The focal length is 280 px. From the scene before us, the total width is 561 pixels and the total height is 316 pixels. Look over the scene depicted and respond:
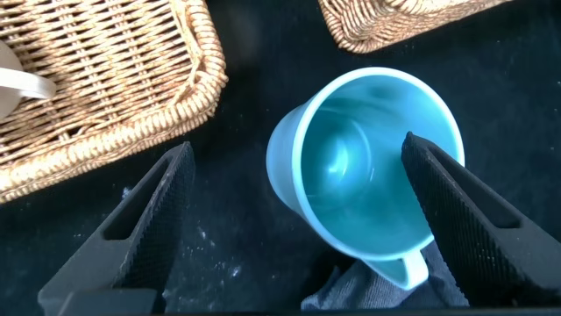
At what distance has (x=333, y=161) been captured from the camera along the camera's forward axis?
0.20 metres

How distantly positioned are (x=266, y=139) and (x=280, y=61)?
55 millimetres

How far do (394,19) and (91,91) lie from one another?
0.19 meters

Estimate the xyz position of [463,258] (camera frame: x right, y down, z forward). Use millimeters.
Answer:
(54, 29, 81)

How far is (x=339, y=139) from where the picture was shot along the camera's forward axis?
198 mm

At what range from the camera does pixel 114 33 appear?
0.574 feet

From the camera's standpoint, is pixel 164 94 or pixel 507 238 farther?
pixel 164 94

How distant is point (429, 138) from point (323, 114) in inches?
2.85

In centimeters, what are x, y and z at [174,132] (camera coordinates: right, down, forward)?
(-6.3, -1.6, 17.9)

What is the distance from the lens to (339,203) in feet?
0.60

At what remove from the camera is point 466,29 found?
230 mm

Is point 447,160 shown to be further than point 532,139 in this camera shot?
No

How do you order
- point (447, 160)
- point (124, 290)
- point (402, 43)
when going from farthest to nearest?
point (402, 43)
point (447, 160)
point (124, 290)

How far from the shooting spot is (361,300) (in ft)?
0.56

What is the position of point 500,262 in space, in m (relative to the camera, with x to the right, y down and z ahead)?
(0.053, 0.025, 0.066)

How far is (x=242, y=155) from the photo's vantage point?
194 millimetres

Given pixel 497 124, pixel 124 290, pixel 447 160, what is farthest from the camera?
pixel 497 124

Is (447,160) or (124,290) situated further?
(447,160)

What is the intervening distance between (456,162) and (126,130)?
12.8 cm

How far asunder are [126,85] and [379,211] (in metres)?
0.17

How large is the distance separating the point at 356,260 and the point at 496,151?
0.502ft

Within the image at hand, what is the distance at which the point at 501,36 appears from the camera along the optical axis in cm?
23.8

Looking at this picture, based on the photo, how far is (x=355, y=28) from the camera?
186 millimetres
